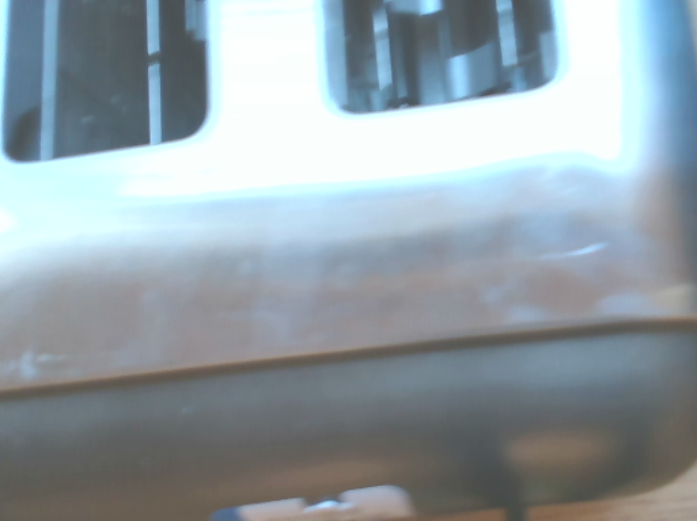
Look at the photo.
Relative to the camera, the point at (143, 297) sits at a depth of 130mm.
Measured point to point, the toaster at pixel (332, 263) and the point at (64, 160) are 50mm apart.
The picture puts the toaster at pixel (332, 263) at a depth of 125mm.
The distance between the camera and the point at (322, 229) comes out to 126mm.
The distance between the camera and the point at (435, 228) comes out to 123mm.
The scene depth at the point at (64, 160) is 139mm.
